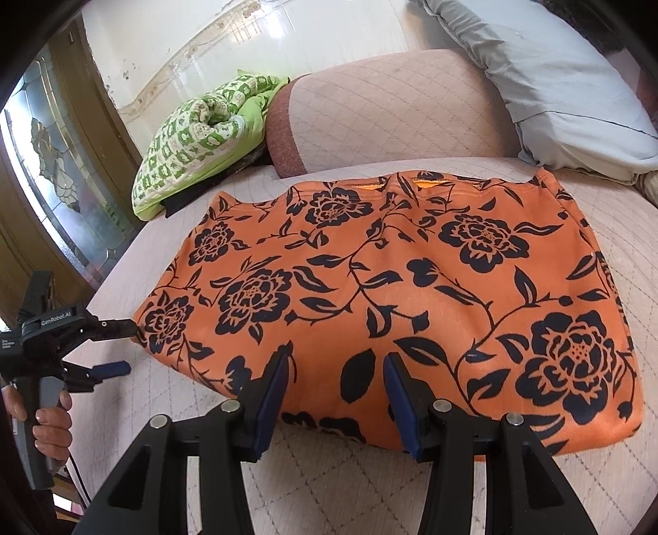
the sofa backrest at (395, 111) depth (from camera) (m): 0.343
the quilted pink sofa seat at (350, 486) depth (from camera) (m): 0.106
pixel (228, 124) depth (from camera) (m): 0.374
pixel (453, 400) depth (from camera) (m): 0.106
